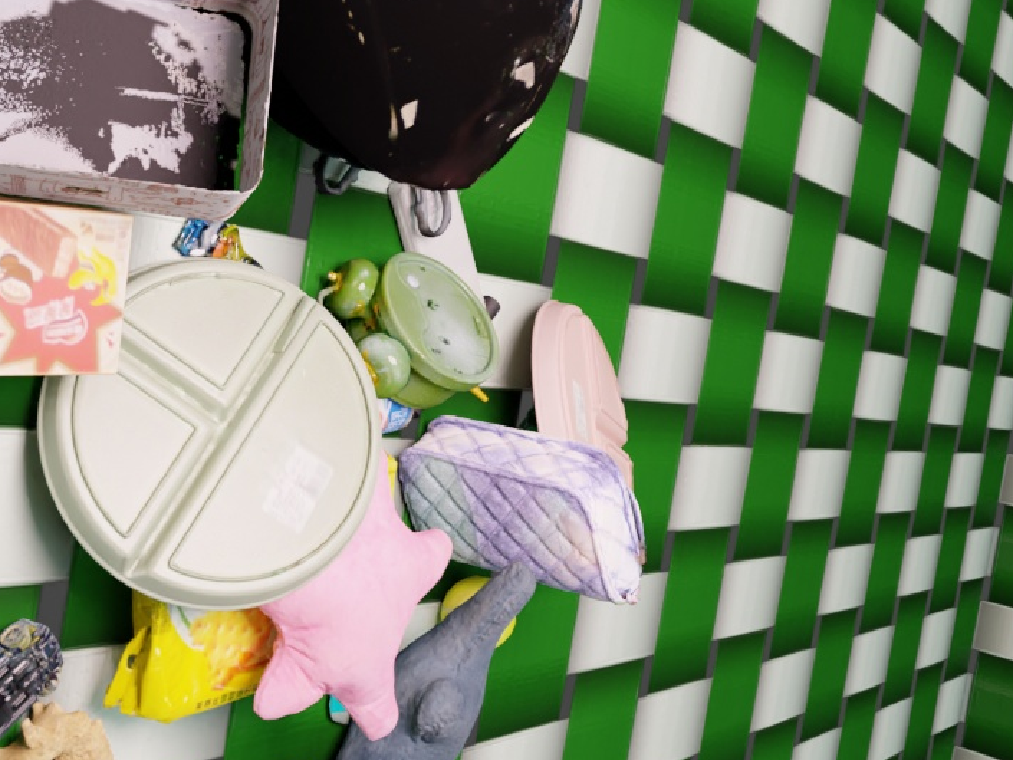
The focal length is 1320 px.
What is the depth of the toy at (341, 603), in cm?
89.4
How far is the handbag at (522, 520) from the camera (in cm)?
106.2
